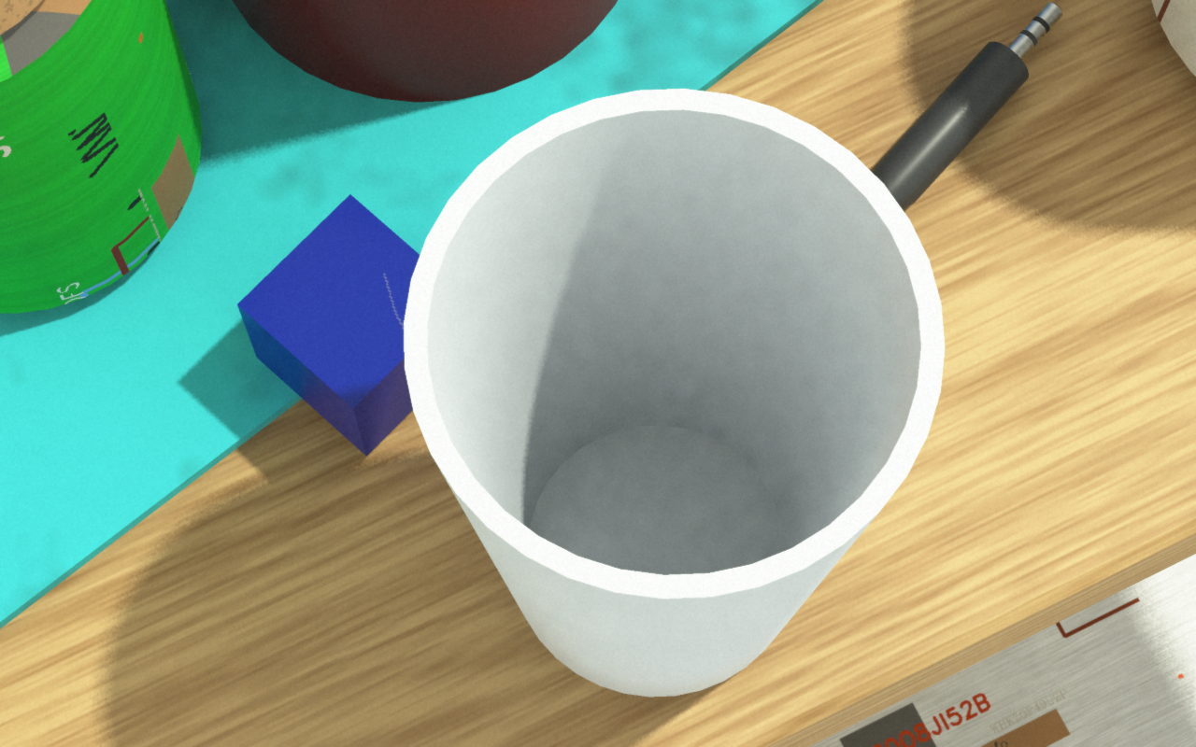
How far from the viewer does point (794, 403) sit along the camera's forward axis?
1.349 ft

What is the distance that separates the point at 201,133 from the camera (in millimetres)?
458

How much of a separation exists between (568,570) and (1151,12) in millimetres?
200

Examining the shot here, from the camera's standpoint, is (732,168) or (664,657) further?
(664,657)

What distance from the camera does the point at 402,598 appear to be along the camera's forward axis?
0.442 metres

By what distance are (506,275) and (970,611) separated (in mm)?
115

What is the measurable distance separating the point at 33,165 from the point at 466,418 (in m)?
0.080

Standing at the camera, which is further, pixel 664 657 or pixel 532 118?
pixel 532 118

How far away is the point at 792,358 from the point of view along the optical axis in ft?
1.315

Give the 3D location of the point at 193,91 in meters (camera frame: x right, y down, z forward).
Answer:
(-0.069, -0.048, 0.454)

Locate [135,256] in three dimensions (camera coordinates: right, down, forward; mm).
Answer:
(-78, -20, 448)

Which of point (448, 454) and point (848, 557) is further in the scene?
point (848, 557)

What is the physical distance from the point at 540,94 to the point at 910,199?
6.8 cm

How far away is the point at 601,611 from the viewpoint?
0.350m

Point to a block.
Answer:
[339, 323]

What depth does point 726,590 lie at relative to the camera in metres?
0.330

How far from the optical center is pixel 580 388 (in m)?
0.425

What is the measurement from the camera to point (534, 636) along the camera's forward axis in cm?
44.0
